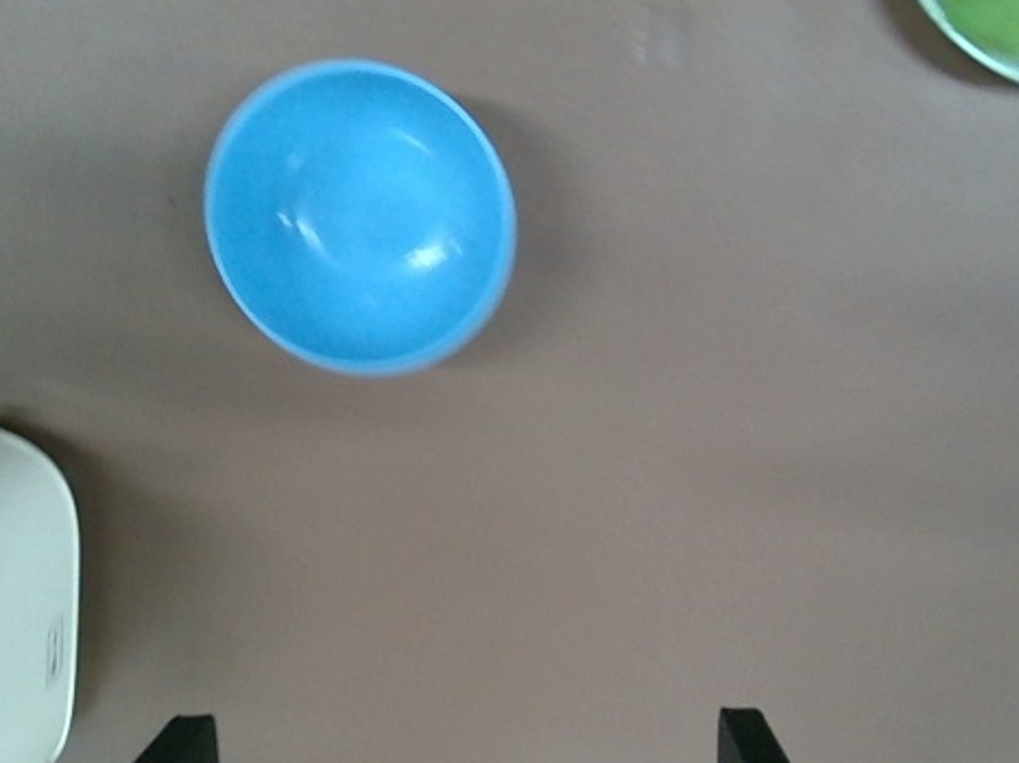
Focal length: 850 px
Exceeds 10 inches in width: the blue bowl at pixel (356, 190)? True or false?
False
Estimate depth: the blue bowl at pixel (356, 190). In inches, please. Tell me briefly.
Depth: 16.3 inches.
